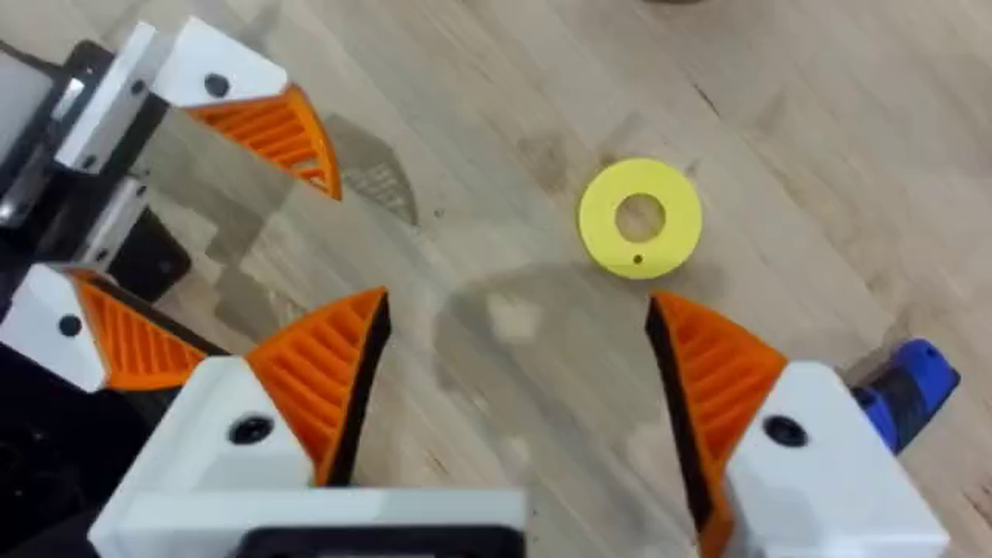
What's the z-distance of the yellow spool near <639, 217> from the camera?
42.8cm
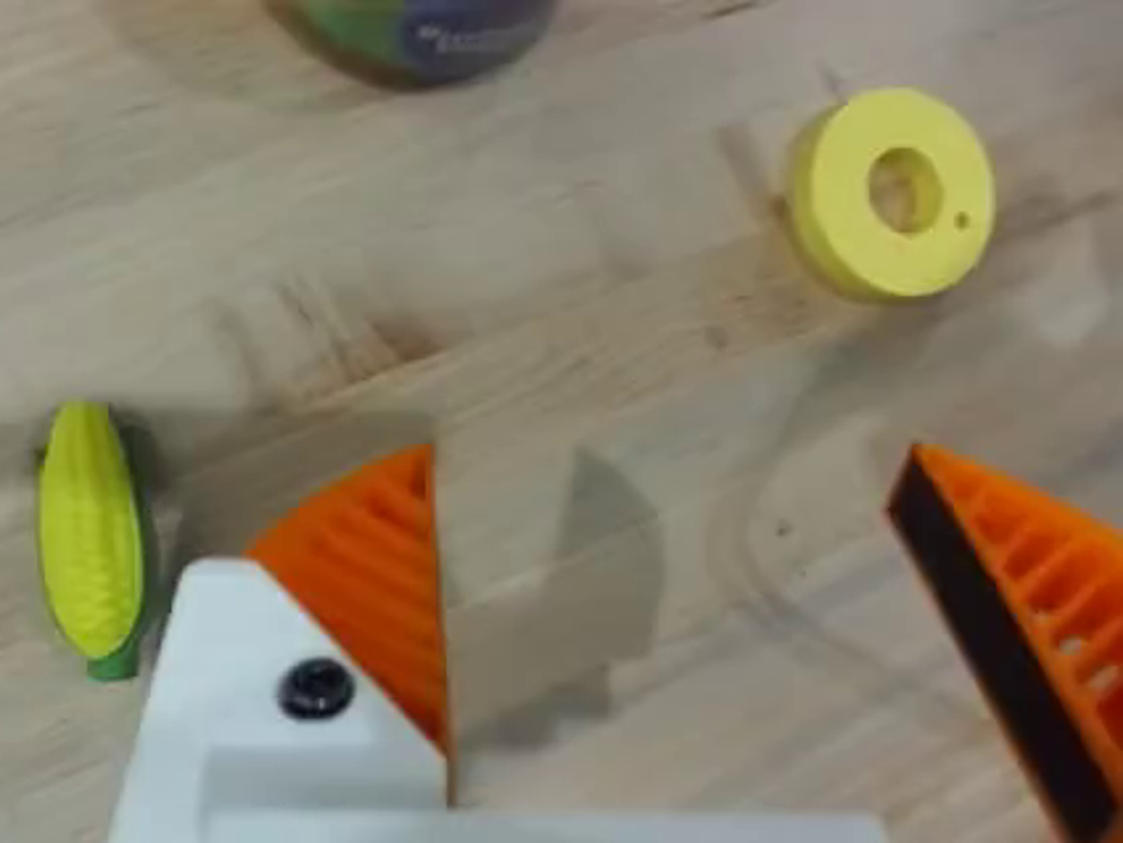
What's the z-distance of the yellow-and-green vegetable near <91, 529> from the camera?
31.4cm
